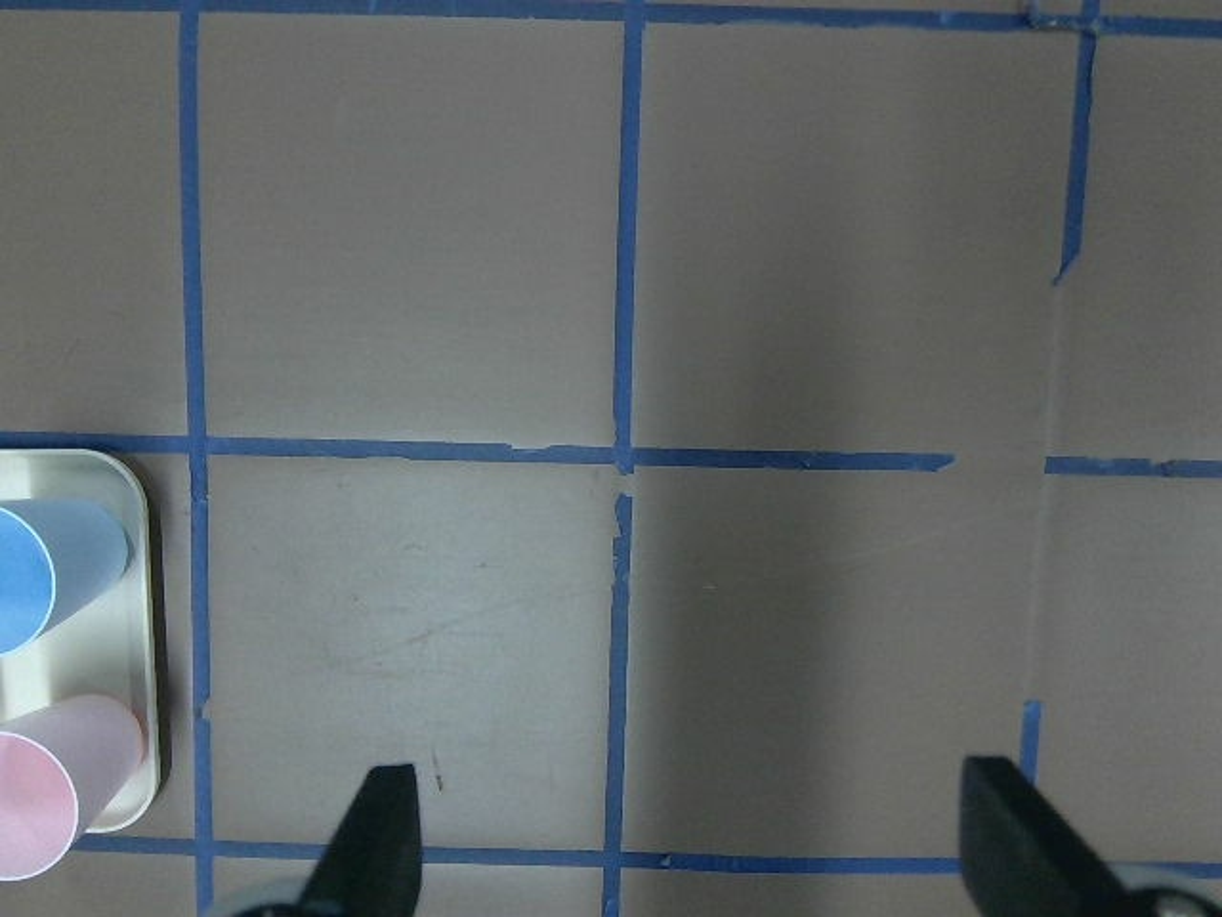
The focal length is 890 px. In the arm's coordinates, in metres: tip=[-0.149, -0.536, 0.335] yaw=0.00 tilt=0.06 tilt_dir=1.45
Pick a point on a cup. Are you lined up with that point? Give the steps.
Cup: at (69, 753)
Spot straight below the gripper: (639, 529)
Offset right in the image: about -0.287 m
Offset up in the image: about -0.096 m
Image right, in the arm's axes = (cos(yaw), sin(yaw)) = (cos(0.00), sin(0.00)) = (1.000, 0.000)
Image up, in the arm's axes = (-sin(yaw), cos(yaw)) = (0.000, 1.000)
Move = offset right * image right + offset up * image up = -0.287 * (1.000, 0.000) + (-0.096) * (0.000, 1.000) = (-0.287, -0.096) m
New position = tip + move = (-0.149, -0.536) + (-0.287, -0.096) = (-0.436, -0.632) m
Length of the move = sqrt((-0.287)^2 + (-0.096)^2) = 0.303 m
Lined up (within 0.02 m)? 0.303 >= 0.02, so no
